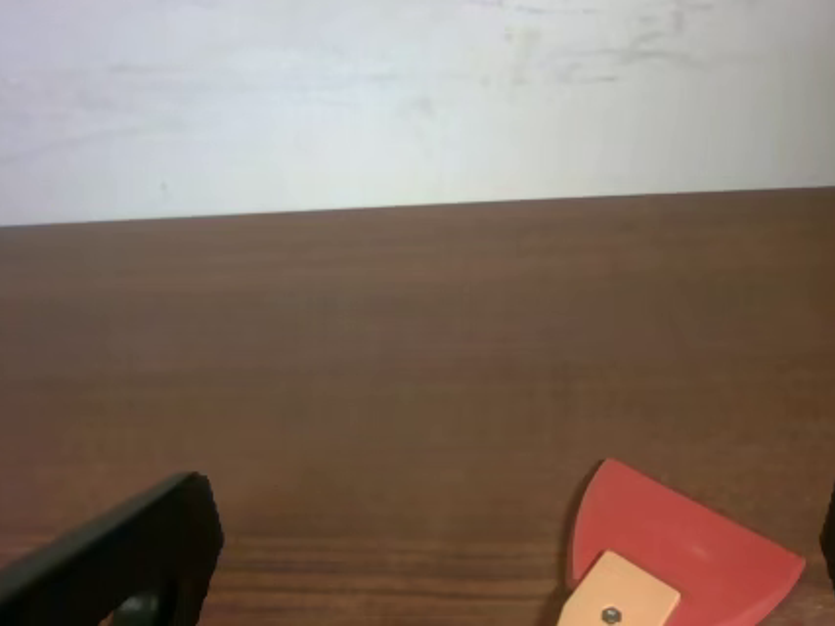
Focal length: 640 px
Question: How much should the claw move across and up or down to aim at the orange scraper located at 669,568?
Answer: 2.5 inches to the right and 5.8 inches down

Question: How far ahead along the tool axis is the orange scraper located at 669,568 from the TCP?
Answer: 4.5 inches

